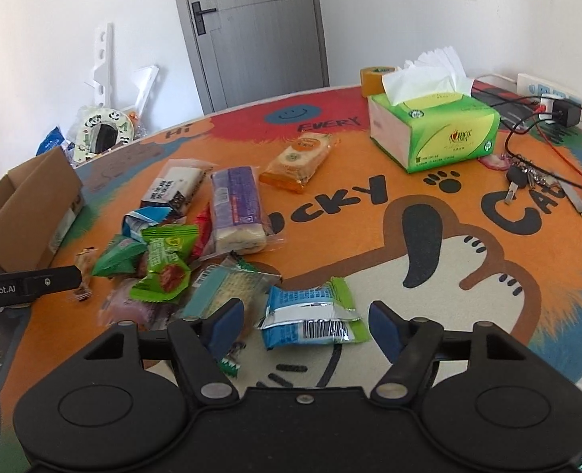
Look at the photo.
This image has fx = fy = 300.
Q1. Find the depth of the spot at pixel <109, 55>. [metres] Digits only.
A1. 1.343

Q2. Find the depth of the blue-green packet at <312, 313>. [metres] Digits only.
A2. 0.166

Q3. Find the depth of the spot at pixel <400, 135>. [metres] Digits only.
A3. 0.276

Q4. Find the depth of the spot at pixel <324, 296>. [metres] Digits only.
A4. 0.172

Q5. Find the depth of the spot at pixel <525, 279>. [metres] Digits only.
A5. 0.172

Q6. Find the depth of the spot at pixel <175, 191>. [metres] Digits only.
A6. 0.276

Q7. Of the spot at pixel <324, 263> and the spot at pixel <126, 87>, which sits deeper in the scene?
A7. spot at pixel <126, 87>

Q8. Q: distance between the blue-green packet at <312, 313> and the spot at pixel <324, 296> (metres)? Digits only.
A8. 0.013

